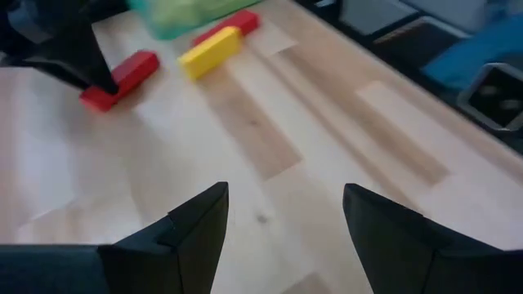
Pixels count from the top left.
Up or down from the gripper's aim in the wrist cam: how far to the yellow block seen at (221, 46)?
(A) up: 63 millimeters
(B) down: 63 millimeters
(A)

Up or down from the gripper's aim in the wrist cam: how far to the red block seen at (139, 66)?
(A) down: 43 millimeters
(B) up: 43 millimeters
(B)

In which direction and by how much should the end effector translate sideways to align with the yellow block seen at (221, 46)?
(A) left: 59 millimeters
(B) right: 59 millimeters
(A)

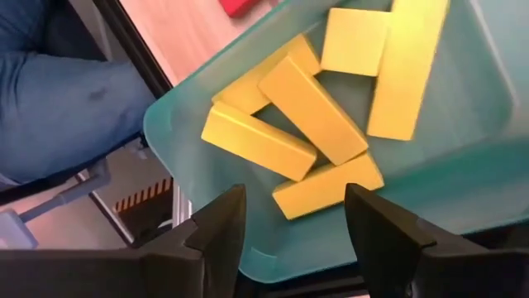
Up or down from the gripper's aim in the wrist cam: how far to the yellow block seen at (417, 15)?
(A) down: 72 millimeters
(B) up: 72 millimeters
(B)

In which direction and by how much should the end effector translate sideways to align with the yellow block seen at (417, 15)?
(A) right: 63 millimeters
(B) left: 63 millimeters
(A)

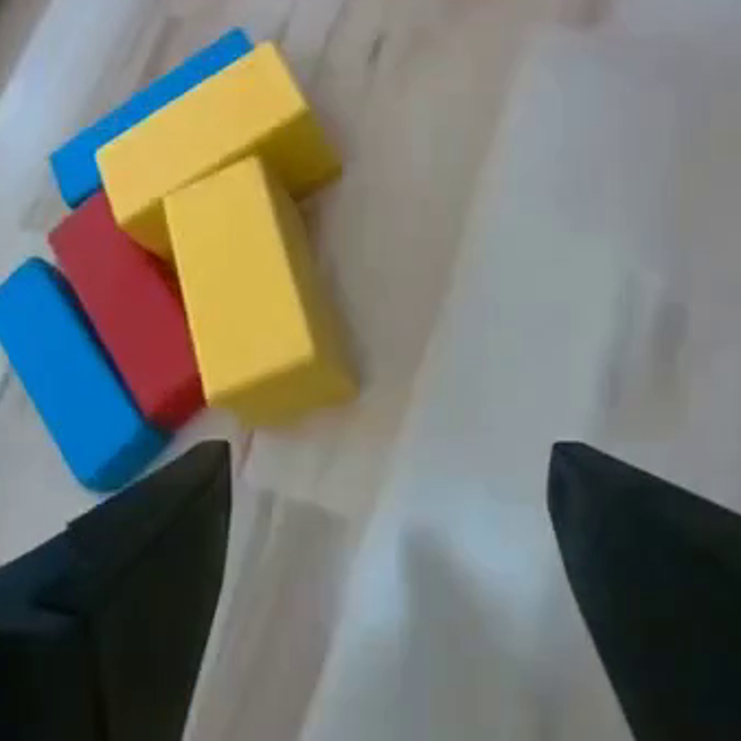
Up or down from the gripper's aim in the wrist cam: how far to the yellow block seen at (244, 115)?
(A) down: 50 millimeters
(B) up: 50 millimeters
(B)

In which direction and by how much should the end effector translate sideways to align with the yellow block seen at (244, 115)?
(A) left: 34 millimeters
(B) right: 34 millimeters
(A)

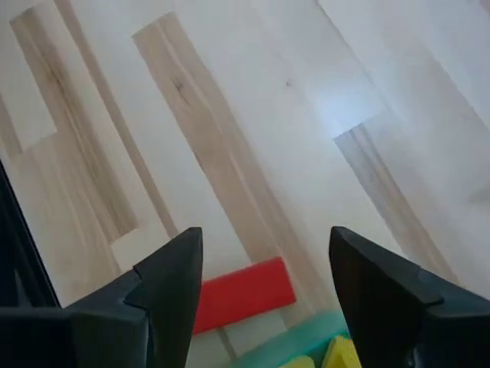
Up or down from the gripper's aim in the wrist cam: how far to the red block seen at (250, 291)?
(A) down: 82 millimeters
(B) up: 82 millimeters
(A)

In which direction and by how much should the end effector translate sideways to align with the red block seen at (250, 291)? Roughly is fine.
left: 2 millimeters

